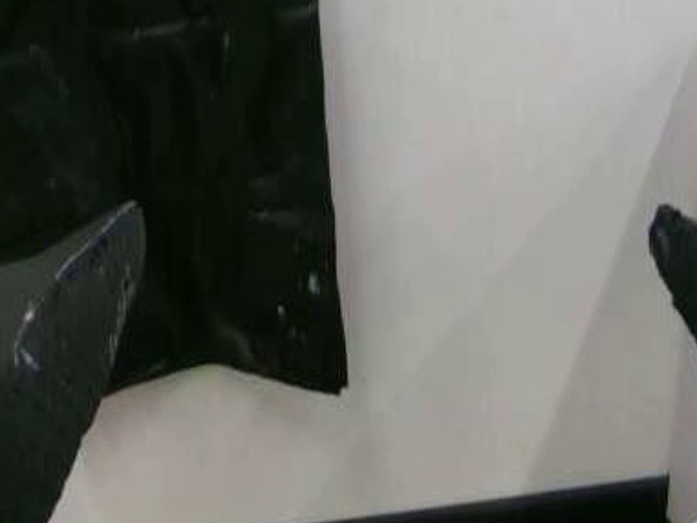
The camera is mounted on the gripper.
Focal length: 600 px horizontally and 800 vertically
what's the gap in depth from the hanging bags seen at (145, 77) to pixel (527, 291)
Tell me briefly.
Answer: Depth difference is 12.8 centimeters.
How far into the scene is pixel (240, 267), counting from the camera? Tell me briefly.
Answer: 51.0 centimeters or so.
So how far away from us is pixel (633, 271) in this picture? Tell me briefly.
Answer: The depth is 58.7 centimeters.
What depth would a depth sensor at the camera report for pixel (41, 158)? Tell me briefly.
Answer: Around 46.8 centimeters.
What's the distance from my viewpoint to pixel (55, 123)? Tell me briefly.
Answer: 46.3 centimeters or so.
